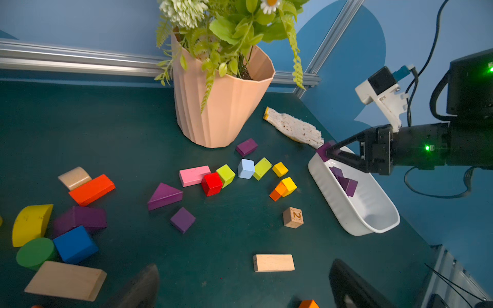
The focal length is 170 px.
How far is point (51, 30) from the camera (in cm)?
30.8
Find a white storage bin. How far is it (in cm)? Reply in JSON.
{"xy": [367, 213], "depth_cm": 48.9}
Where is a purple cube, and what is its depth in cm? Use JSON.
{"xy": [247, 146], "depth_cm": 43.5}
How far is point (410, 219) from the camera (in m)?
0.564
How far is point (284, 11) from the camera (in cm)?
19.7
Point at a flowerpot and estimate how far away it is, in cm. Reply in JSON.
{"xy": [213, 128], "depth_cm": 35.3}
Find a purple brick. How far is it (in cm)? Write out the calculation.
Position in the image: (182, 219)
Opposite edges: (175, 213), (189, 226)
Size in the image = √((189 - 175)² + (226 - 213)²) = 19 px
True size ≈ 3.1 cm
Distance from the camera = focal length · true size / size in the image = 170 · 3.1 / 19 = 27.7 cm
